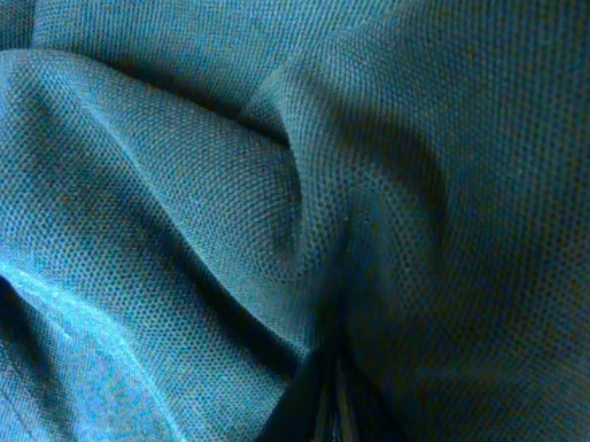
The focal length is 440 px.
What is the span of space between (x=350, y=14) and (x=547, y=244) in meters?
0.058

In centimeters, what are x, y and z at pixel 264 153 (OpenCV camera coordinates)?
(-0.6, -1.4, 9.3)

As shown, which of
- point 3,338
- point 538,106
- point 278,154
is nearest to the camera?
point 538,106

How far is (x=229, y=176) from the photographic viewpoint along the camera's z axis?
9.3 centimetres

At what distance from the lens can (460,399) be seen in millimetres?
79

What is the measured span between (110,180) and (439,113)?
7.7 centimetres

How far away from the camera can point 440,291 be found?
7.8 cm

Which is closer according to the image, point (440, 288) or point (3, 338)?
point (440, 288)

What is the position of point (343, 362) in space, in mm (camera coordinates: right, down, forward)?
(9, 27, 83)

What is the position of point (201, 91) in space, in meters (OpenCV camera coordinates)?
(-0.023, -0.033, 0.112)

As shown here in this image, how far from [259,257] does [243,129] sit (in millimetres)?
30

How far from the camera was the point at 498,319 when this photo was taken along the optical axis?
74 mm

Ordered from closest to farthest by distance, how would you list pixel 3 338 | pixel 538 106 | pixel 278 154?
pixel 538 106
pixel 278 154
pixel 3 338

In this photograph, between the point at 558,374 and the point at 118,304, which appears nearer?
the point at 558,374

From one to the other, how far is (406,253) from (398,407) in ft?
0.099

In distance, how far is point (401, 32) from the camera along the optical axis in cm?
7.5

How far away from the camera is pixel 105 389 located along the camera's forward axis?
13.0cm

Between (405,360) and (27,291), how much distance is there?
10.7 centimetres

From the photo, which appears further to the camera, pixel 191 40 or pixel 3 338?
pixel 3 338

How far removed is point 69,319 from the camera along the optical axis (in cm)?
12.7

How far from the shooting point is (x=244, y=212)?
0.297 ft

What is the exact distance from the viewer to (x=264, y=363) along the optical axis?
0.334 ft

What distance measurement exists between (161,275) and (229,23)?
0.061m
